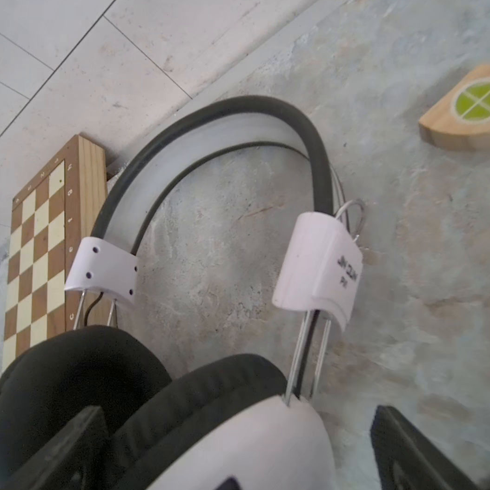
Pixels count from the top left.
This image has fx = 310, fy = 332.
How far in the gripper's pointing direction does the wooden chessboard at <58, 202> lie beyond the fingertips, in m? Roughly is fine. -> 0.20 meters
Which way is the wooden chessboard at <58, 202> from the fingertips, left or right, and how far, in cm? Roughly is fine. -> Left by 15 centimeters
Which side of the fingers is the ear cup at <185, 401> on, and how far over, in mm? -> Left by 14 millimeters
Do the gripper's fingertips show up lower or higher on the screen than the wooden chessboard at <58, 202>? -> Lower
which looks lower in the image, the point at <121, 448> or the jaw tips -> The point at <121, 448>
